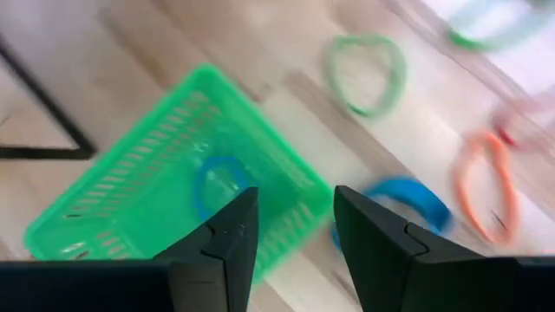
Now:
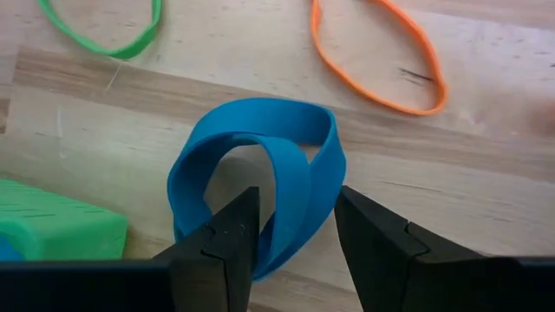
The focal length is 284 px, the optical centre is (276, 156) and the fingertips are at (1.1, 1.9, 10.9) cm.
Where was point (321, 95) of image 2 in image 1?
[446, 200]
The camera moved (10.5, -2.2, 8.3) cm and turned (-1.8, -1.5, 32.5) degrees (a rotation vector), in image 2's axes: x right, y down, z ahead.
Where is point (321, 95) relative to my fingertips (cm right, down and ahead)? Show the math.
Same point in image 1: (446, 200)
Lens distortion: small
With the camera's turn undone = (446, 200) rotated by (1.8, 1.5, -32.5) degrees = (451, 90)
Shift in x = 451 - 321 = 130 px
Pixels from centre = 451 - 276 = 175 px
Depth = (focal length × move right - pixels from centre × move ahead) / shift = (284 × 10.5 - 175 × 8.3) / 130 = (2982 - 1452.5) / 130 = 1529.5 / 130 = 11.8 cm
Right of the camera = (x - centre x) × depth / focal length = (321 - 276) × 11.8 / 284 = 1.9 cm
Down from the camera = (y - centre y) × depth / focal length = (95 - 156) × 11.8 / 284 = -2.5 cm
From the fingertips = (right, down, depth) - fingertips = (1.9, -2.5, 11.8) - (1.1, 1.9, 10.9) = (0.8, -4.4, 0.9) cm
Is that point where the fingertips would close? no
